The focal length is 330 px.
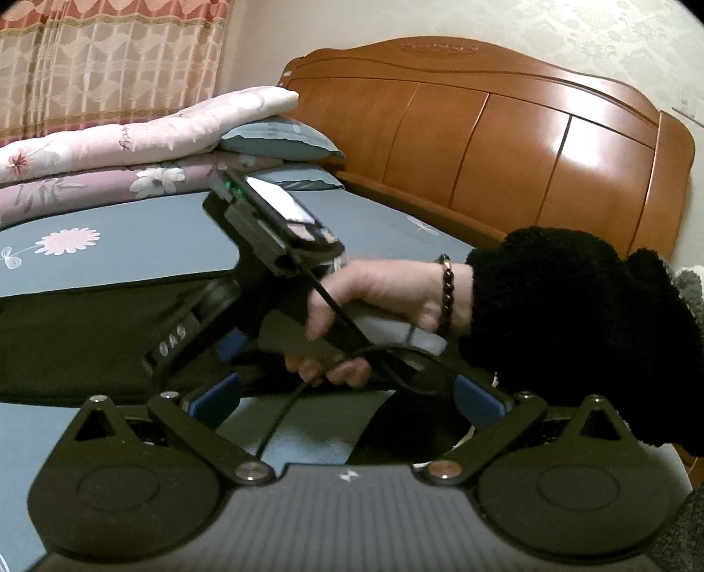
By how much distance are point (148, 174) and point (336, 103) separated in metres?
0.796

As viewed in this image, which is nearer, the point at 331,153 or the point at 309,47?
the point at 331,153

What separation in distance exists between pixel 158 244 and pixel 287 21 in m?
1.790

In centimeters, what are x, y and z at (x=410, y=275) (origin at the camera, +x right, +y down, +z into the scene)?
(3.8, -1.3, 19.9)

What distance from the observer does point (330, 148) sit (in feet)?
3.478

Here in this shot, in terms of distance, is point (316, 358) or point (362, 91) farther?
point (362, 91)

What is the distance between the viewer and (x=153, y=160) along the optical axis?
0.726 metres

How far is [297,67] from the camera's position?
1340 millimetres

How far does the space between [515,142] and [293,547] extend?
0.949 metres

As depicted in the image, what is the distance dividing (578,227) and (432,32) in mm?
907

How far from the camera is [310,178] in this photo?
1.045 meters

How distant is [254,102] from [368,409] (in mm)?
909

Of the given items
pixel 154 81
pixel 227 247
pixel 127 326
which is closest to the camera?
pixel 127 326

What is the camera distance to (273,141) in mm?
896

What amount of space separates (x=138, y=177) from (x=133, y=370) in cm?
67.8

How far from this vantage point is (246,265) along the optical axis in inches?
7.35

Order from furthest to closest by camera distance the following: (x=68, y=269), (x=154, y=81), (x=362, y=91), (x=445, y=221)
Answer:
(x=154, y=81)
(x=362, y=91)
(x=445, y=221)
(x=68, y=269)

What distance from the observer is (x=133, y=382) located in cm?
25.3

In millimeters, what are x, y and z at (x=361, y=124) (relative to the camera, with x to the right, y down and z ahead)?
(46, -624, 1067)

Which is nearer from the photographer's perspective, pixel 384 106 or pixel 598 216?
pixel 598 216

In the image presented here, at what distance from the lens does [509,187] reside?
2.482ft

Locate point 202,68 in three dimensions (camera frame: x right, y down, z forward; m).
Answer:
(-0.986, -1.542, 1.644)

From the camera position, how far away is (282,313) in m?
0.207
